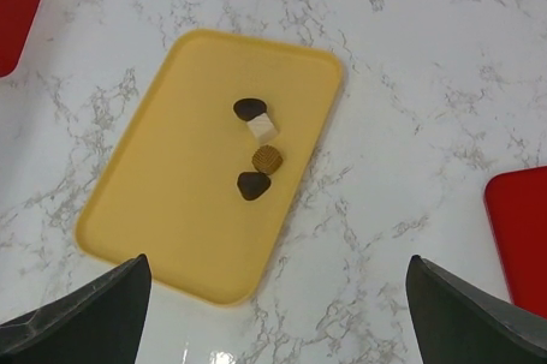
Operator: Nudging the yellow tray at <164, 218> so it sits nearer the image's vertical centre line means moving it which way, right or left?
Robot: right
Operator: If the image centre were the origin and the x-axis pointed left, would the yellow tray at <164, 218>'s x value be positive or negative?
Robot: positive
